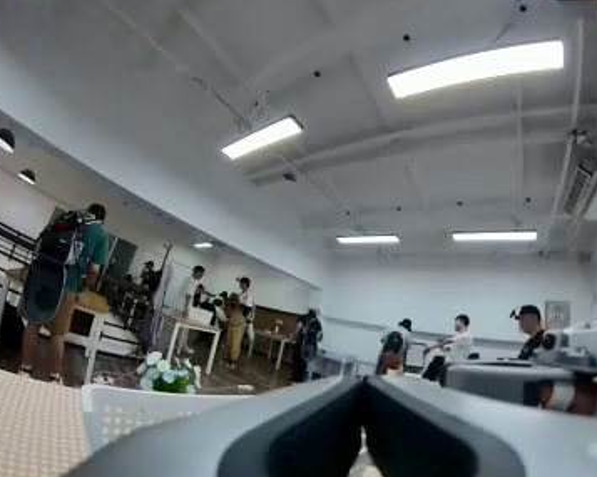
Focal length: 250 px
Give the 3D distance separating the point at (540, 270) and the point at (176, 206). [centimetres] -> The distance is about 589.2 cm.
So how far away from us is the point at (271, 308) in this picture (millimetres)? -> About 5584 mm from the camera.
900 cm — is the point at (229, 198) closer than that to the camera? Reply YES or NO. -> YES.
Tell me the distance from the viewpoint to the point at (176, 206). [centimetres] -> Approximately 355.8 cm.
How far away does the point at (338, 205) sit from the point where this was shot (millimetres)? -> Around 4048 mm.
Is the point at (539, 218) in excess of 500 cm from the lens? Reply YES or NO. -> NO.
